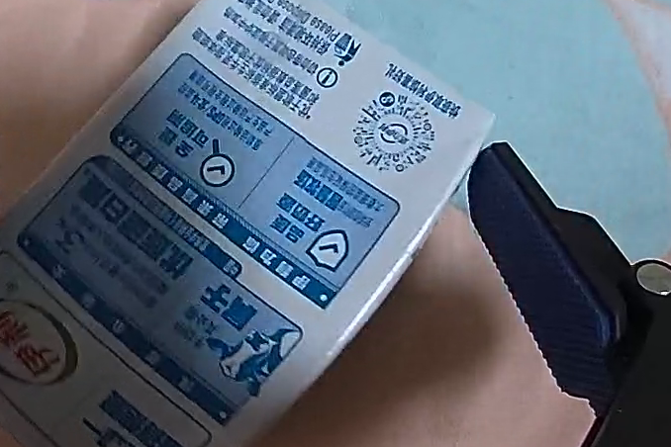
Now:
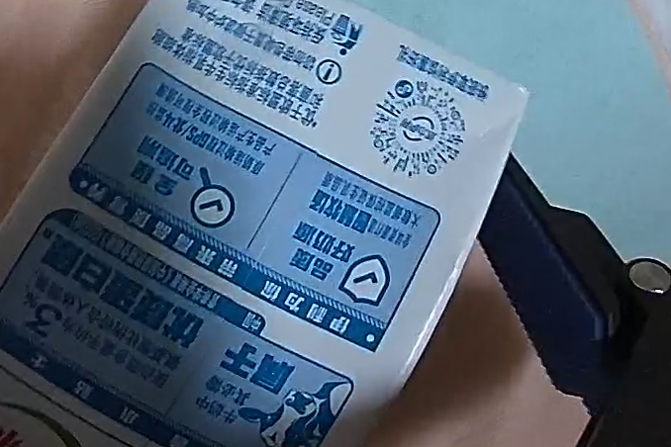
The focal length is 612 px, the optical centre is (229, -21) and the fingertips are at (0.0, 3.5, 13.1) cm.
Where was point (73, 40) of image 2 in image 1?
[126, 38]
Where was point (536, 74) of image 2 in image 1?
[525, 82]
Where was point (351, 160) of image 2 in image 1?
[333, 150]
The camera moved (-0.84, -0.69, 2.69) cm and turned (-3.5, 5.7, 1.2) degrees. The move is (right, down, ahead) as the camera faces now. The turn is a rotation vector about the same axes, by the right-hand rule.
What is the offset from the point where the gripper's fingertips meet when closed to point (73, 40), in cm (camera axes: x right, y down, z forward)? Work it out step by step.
Match in image 1: (126, 38)
Lens distortion: small
With the camera's turn undone = (126, 38) rotated by (3.5, -5.7, -1.2) degrees = (64, 4)
Disparity in y = 4 - 40 = -36 px
Pixels from centre = 4 - (-21) = 25 px
Depth = (focal length * move down - pixels from centre * move ahead) / disparity = (612 * (-0.69) - 25 * 2.69) / (-36) = (-422.28 - 67.25) / (-36) = -489.53 / (-36) = 13.6 cm
Right of the camera = (x - centre x) * depth / focal length = (73 - 229) * 13.6 / 612 = -3.5 cm
Down from the camera = (y - centre y) * depth / focal length = (40 - (-21)) * 13.6 / 612 = 1.4 cm
Offset = (right, down, depth) - fingertips = (-3.5, 1.4, 13.6) - (0.0, 3.5, 13.1) = (-3.5, -2.1, 0.5) cm
Between the fingers? no
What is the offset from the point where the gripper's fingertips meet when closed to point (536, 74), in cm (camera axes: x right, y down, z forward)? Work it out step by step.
Match in image 1: (525, 82)
Lens distortion: large, but it has little effect on this depth
With the camera's turn undone = (525, 82) rotated by (3.5, -5.7, -1.2) degrees = (453, 35)
Disparity in x = 453 - 536 = -83 px
Pixels from centre = 453 - 229 = 224 px
Depth = (focal length * move right - pixels from centre * move ahead) / disparity = (612 * (-0.84) - 224 * 2.69) / (-83) = (-514.08 - 602.56) / (-83) = -1116.64 / (-83) = 13.5 cm
Right of the camera ~ 7.5 cm
Down from the camera ~ 2.3 cm
Offset = (right, down, depth) - fingertips = (7.5, 2.3, 13.5) - (0.0, 3.5, 13.1) = (7.5, -1.2, 0.4) cm
Between the fingers? no
